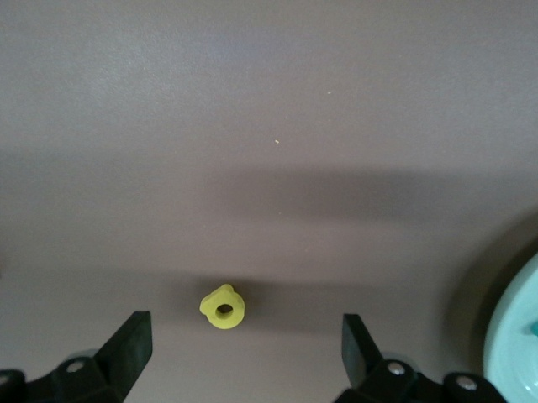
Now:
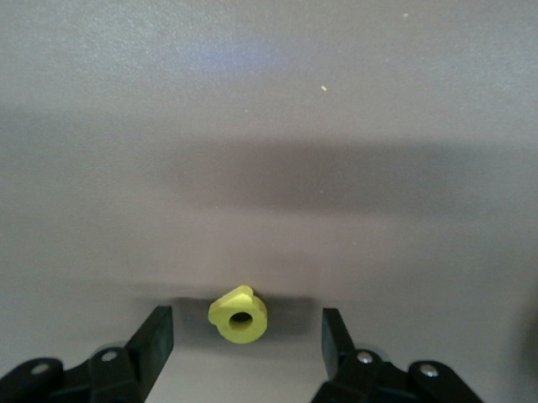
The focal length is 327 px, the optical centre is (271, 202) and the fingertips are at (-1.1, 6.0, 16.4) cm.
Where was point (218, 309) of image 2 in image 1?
[206, 303]
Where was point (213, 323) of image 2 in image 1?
[203, 313]
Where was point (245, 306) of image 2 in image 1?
[227, 300]
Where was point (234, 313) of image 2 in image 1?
[219, 305]
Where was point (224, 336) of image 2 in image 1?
[212, 323]
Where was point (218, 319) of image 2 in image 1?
[207, 310]
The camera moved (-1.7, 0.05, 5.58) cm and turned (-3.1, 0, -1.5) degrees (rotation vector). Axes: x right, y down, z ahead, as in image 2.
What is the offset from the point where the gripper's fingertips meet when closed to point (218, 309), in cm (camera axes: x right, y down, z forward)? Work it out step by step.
Match in image 1: (206, 303)
Lens distortion: small
With the camera's turn undone = (206, 303) rotated by (3.1, 0, 1.5) degrees = (205, 282)
Disparity in y = 282 - 309 = -27 px
Pixels from centre = 282 - 202 = 80 px
Depth = (focal length * move down - pixels from centre * move ahead) / disparity = (327 * 0.05 - 80 * 5.58) / (-27) = (16.35 - 446.4) / (-27) = -430.05 / (-27) = 15.9 cm
Right of the camera = (x - centre x) * depth / focal length = (218 - 271) * 15.9 / 327 = -2.6 cm
Down from the camera = (y - centre y) * depth / focal length = (309 - 202) * 15.9 / 327 = 5.2 cm
Offset = (right, down, depth) - fingertips = (-2.6, 5.2, 15.9) - (-1.1, 6.0, 16.4) = (-1.5, -0.8, -0.5) cm
Between the fingers? yes
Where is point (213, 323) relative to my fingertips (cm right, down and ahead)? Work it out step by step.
Match in image 1: (203, 313)
Lens distortion: small
With the camera's turn undone = (203, 313) rotated by (3.1, 0, 1.5) degrees = (202, 292)
Disparity in y = 292 - 323 = -31 px
Pixels from centre = 292 - 202 = 90 px
Depth = (focal length * move down - pixels from centre * move ahead) / disparity = (327 * 0.05 - 90 * 5.58) / (-31) = (16.35 - 502.2) / (-31) = -485.85 / (-31) = 15.7 cm
Right of the camera = (x - centre x) * depth / focal length = (213 - 271) * 15.7 / 327 = -2.8 cm
Down from the camera = (y - centre y) * depth / focal length = (323 - 202) * 15.7 / 327 = 5.8 cm
Offset = (right, down, depth) - fingertips = (-2.8, 5.8, 15.7) - (-1.1, 6.0, 16.4) = (-1.7, -0.2, -0.7) cm
Between the fingers? yes
